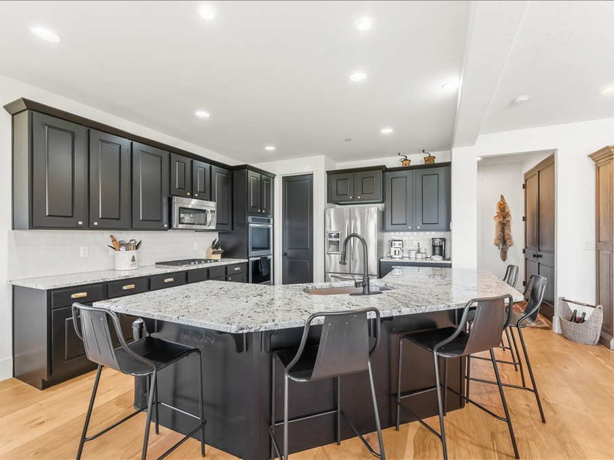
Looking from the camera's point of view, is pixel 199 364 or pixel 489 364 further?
pixel 489 364

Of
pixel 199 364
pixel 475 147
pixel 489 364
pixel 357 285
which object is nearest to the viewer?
pixel 199 364

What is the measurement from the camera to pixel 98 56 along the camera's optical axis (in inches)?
88.4

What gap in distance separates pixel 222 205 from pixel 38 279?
8.17 feet

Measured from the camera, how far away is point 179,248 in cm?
435

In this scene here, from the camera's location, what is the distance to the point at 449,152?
501 centimetres

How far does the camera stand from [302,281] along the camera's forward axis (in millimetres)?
5414

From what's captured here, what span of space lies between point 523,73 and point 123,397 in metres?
4.13

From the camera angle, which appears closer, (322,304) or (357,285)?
(322,304)

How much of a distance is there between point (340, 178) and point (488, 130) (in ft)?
7.37

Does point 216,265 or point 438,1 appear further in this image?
point 216,265

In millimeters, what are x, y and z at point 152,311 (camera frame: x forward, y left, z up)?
(1551, 804, -423)

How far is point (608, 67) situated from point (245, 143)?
3.88m

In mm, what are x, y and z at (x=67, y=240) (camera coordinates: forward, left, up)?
(2983, 2421, -109)

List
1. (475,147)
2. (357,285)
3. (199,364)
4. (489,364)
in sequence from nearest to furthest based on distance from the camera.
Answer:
(199,364)
(357,285)
(489,364)
(475,147)

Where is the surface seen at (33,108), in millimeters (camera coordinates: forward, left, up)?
(2460, 2285, 1017)

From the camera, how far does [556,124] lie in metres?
3.81

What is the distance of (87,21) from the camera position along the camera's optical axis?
187cm

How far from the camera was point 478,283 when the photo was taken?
252 centimetres

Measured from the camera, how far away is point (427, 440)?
1861 mm

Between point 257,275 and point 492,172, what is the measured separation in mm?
4996

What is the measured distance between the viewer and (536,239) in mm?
5006

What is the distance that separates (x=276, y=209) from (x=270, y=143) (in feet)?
4.63
